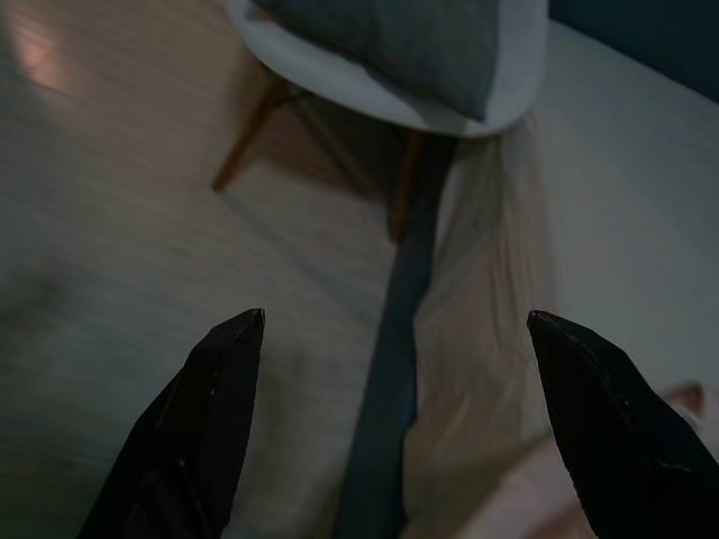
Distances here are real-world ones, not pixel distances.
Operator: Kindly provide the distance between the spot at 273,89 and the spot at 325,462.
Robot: 60.7 centimeters.
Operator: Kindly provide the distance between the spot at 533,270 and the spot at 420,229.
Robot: 35.1 centimeters.
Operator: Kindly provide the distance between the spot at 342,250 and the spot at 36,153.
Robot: 58.4 centimeters.
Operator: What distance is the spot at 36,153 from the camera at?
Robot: 80.0 centimeters.
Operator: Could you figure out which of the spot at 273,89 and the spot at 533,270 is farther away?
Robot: The spot at 273,89.
